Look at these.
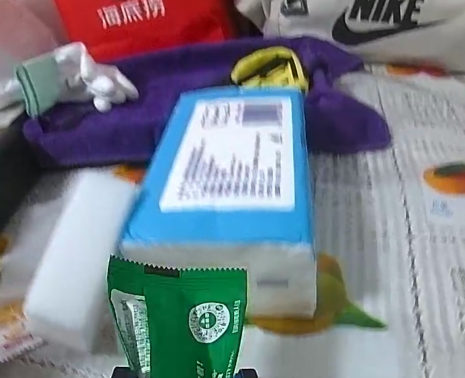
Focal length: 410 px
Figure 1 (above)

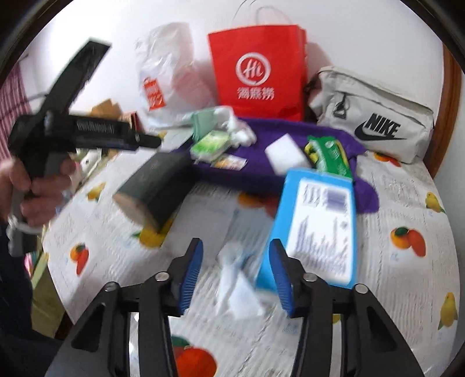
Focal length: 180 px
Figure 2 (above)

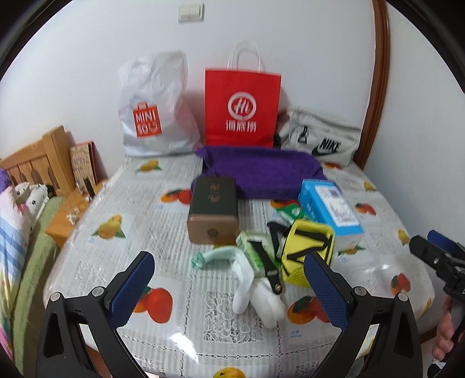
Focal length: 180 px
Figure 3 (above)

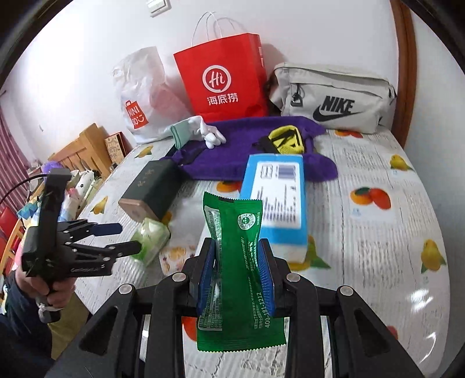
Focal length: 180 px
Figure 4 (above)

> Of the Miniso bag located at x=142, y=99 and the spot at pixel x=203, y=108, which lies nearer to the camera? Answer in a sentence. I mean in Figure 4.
In the depth comparison of the Miniso bag located at x=142, y=99 and the spot at pixel x=203, y=108, the closer one is the Miniso bag located at x=142, y=99.
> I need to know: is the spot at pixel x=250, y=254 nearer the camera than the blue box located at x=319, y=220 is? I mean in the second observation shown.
nope
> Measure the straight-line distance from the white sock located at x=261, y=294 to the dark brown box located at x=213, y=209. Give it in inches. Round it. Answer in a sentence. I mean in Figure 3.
As the crow flies, the white sock located at x=261, y=294 to the dark brown box located at x=213, y=209 is 6 inches.
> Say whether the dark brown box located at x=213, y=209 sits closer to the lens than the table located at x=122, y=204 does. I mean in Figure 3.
yep
